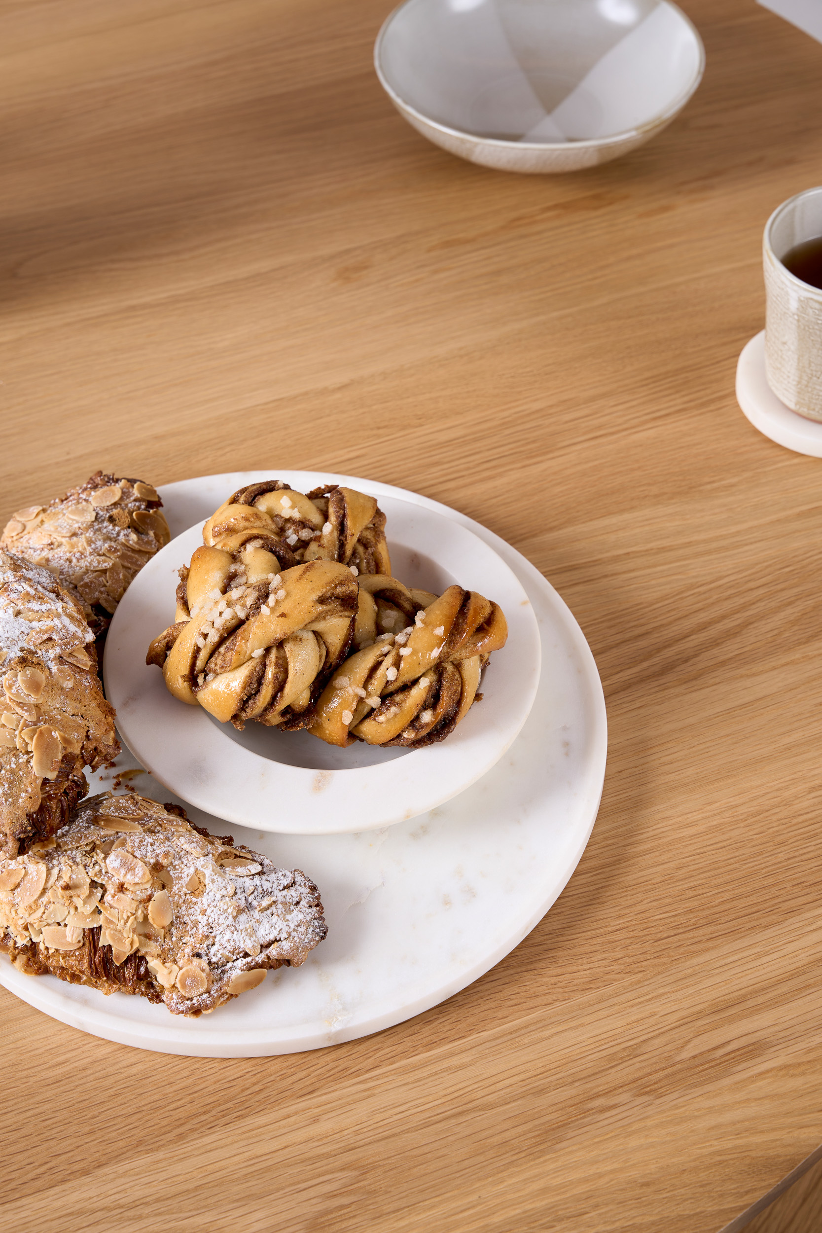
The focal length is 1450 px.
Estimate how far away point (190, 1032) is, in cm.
61.4
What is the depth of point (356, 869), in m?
0.66
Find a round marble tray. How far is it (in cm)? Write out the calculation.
Pixel: (307, 761)
Opposite edges: (122, 739), (540, 657)
Apparent size = √((540 − 122)² + (739 − 657)²) = 426 px
Real size ≈ 19.4 cm
Depth = focal length × real size / apparent size = 1450 × 19.4 / 426 = 66.0 cm
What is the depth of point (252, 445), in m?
0.87
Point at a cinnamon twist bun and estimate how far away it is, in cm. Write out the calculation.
Pixel: (257, 633)
Opposite edges: (163, 672), (355, 591)
Apparent size = √((355 − 163)² + (672 − 591)²) = 208 px
Real size ≈ 9.3 cm
Depth = focal length × real size / apparent size = 1450 × 9.3 / 208 = 64.8 cm
